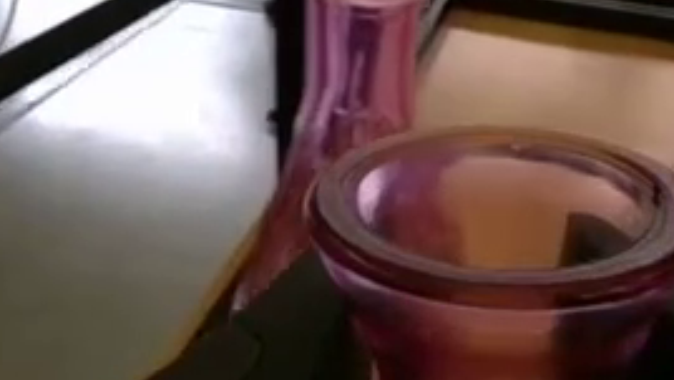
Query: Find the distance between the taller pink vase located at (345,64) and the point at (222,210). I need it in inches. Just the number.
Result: 64.3
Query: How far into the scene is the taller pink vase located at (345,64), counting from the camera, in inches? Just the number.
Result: 6.8
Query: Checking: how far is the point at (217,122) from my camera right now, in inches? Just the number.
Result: 81.9
